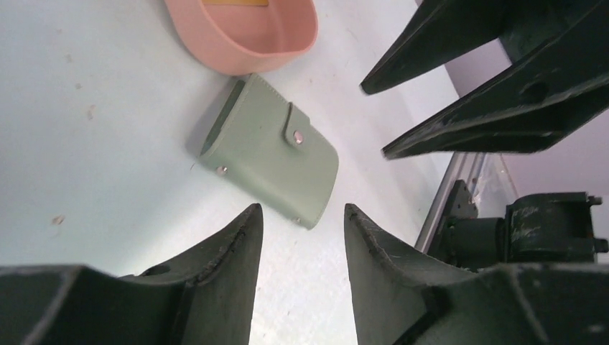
Operator: How much jaw opening does the wallet at (267, 151) require in inches?
Robot: That'd be about 4.2 inches.
Operator: How far does the pink tray at (280, 24) sit from the wallet at (267, 151) in inches?
Robot: Looks like 4.6 inches.
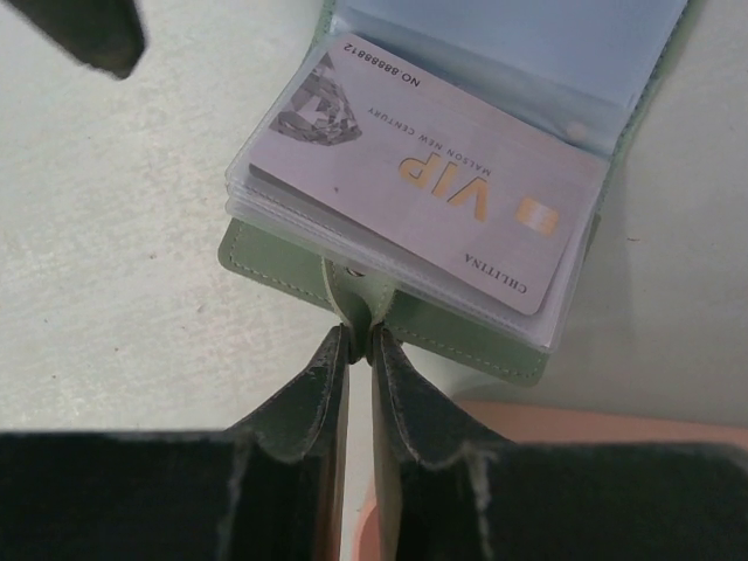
Operator: How far does the wallet at (566, 63) sit from the silvery credit card at (458, 181) in inches?
Robot: Looks like 2.2 inches.
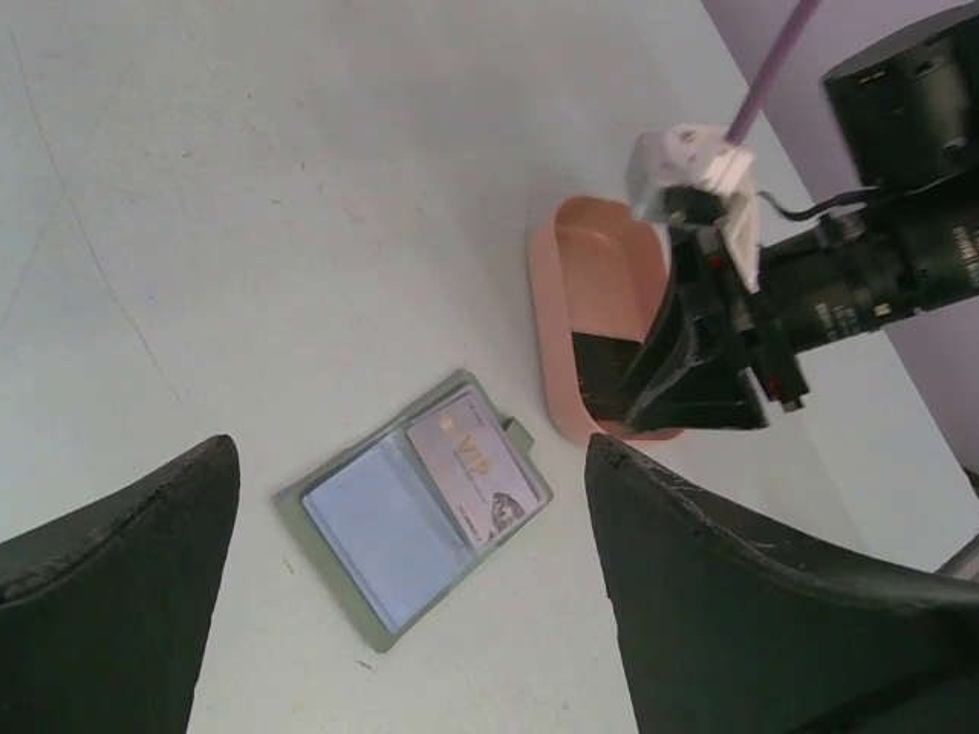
Operator: How far does the card holder at (367, 516) sit from the silvery credit card at (456, 436) in inches?
Robot: Looks like 3.1 inches.
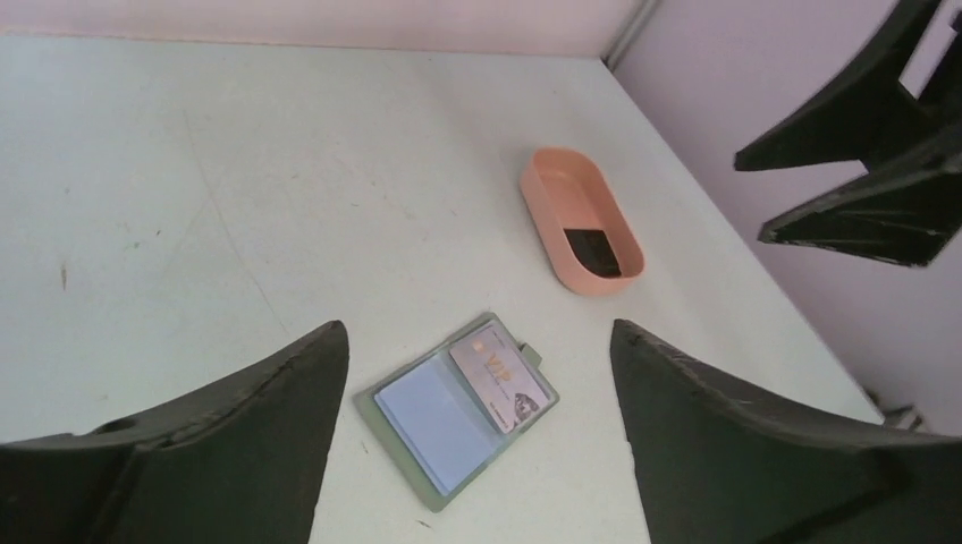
Operator: How far does the card holder at (442, 439) sit from the silvery credit card at (486, 354) in inches?
Robot: Looks like 3.4 inches.
